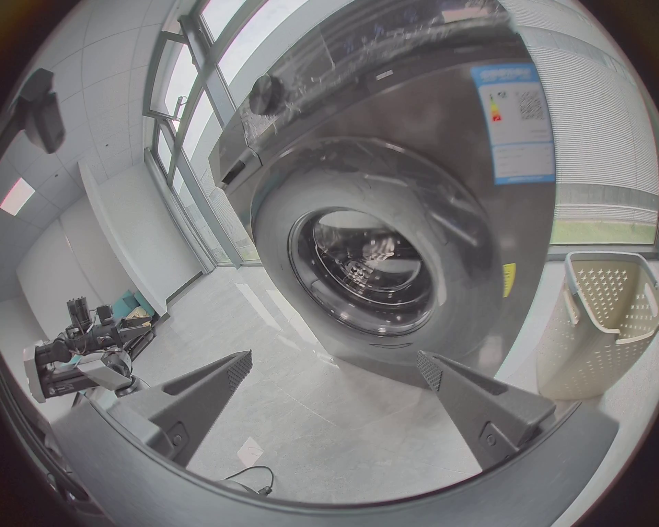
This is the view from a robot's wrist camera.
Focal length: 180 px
Compared with pixel 299,252, is pixel 211,190 farther from the camera?
a. No
b. Yes
b.
Pixel 467,177 is how far from the camera?
a. 91 mm
b. 137 mm
c. 60 mm
d. 207 mm
b.
Which is further into the scene, pixel 289,314 or pixel 385,128?
a. pixel 385,128
b. pixel 289,314
b.
Depth estimate for pixel 276,332, please.
a. 228 mm
b. 479 mm
c. 1004 mm
c.
